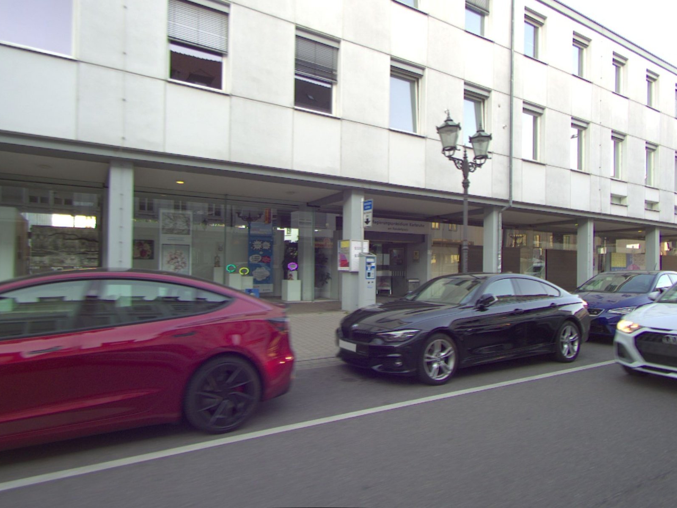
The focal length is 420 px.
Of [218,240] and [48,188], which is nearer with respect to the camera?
[48,188]

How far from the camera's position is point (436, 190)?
1382cm

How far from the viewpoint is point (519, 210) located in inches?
692

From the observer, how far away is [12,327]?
410 cm

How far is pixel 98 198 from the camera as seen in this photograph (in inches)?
546

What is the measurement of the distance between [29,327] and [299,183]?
27.8 ft

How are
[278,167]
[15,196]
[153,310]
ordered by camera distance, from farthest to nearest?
1. [15,196]
2. [278,167]
3. [153,310]

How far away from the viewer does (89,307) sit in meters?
3.28

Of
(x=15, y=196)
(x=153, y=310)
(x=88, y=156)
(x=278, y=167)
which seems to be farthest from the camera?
(x=15, y=196)

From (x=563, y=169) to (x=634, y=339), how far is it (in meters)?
13.6

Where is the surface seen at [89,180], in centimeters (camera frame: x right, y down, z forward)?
(-687, -195, 1126)

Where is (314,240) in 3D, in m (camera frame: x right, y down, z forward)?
(-0.92, -0.50, 15.87)

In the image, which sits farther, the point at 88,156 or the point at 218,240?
the point at 218,240

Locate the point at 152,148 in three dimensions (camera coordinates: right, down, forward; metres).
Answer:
(-4.09, -2.23, 9.04)

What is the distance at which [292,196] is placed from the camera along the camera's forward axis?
13997 mm

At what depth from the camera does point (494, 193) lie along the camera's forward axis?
15.2m

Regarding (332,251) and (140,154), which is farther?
(332,251)

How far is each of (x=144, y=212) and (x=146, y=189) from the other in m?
6.57

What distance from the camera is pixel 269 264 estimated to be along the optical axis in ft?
51.2

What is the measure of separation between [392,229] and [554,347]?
10053mm

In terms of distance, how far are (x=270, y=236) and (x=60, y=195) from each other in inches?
277

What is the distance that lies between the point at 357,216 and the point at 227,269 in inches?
191

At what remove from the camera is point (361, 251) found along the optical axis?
1174 cm
